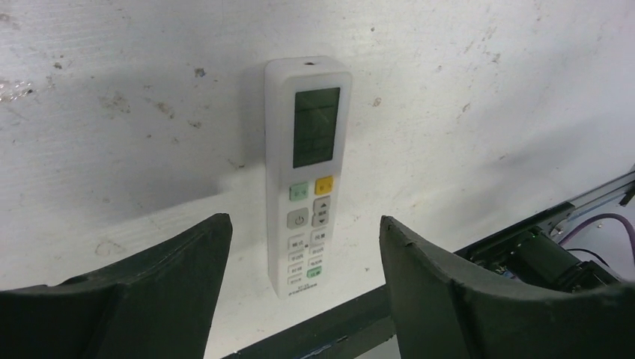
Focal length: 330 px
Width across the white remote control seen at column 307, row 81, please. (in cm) 3.6
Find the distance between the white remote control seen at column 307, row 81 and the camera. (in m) 0.132
